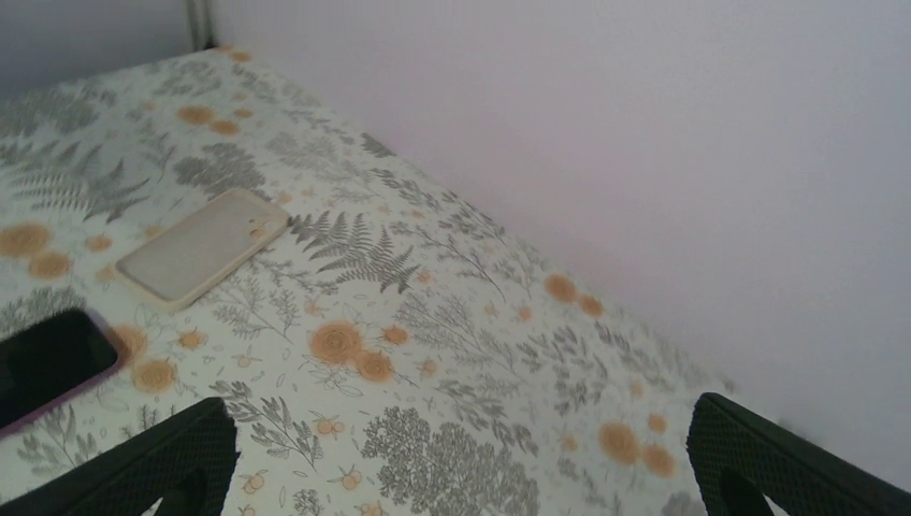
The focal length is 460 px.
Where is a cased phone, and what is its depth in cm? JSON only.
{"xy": [185, 260], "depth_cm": 42.8}
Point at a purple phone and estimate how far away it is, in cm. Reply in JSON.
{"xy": [58, 355], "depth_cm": 34.3}
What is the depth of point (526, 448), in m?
0.405
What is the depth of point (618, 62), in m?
0.412
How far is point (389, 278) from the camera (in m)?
0.484
